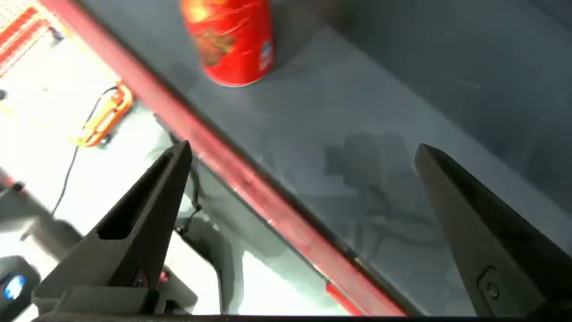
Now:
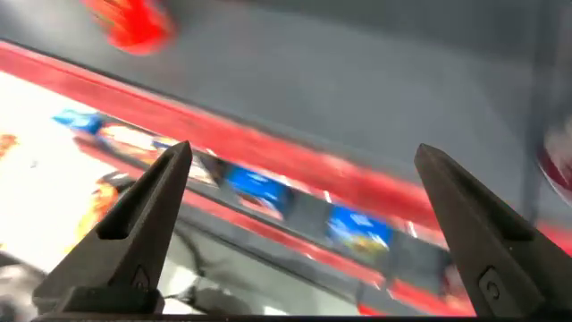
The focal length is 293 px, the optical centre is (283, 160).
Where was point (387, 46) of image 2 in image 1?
[485, 170]
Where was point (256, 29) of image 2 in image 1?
[350, 88]
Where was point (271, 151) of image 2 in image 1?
[323, 252]
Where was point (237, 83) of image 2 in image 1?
[311, 157]
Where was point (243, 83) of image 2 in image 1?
[318, 160]
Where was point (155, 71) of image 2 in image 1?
[227, 102]
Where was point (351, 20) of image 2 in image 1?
[459, 118]
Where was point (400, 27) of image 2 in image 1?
[508, 150]
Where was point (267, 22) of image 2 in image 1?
[366, 83]
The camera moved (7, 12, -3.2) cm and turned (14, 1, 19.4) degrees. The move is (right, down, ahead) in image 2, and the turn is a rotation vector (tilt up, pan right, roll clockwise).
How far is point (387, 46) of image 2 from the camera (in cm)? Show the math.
Same point in image 1: (485, 170)
Lens distortion: small
With the camera's turn undone = (485, 170) rotated by (-14, -1, -19.4) degrees = (483, 173)
Shift in y = 173 − 46 = 127 px
Pixels from centre = 173 − 160 = 13 px
Depth = (focal length × move down − pixels from centre × move ahead) / shift = (293 × 12 − 13 × (-3.2)) / 127 = (3516 − (-41.6)) / 127 = 3557.6 / 127 = 28.0 cm
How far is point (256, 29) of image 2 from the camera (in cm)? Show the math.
Same point in image 1: (350, 88)
Lens distortion: small
With the camera's turn undone = (350, 88) rotated by (-14, -1, -19.4) degrees = (328, 143)
Shift in y = 143 − 29 = 114 px
Pixels from centre = 143 − 160 = -17 px
Depth = (focal length × move down − pixels from centre × move ahead) / shift = (293 × 12 − (-17) × (-3.2)) / 114 = (3516 − 54.4) / 114 = 3461.6 / 114 = 30.4 cm
